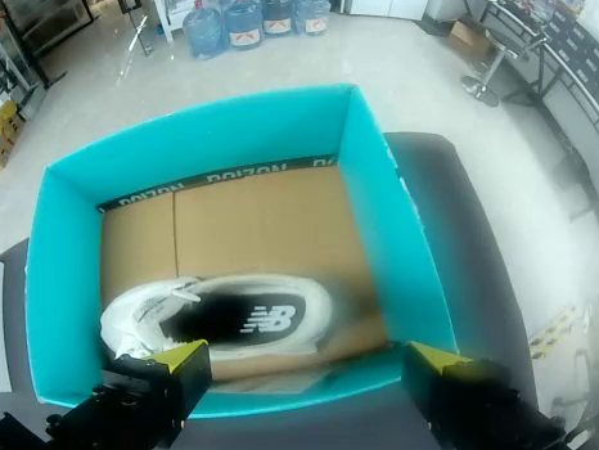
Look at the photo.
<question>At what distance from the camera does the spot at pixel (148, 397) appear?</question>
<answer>It's 5.8 cm away.</answer>
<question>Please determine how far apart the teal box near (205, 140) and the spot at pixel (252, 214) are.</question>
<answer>Roughly 12.1 cm.</answer>
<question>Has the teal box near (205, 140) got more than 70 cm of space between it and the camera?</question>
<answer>no</answer>
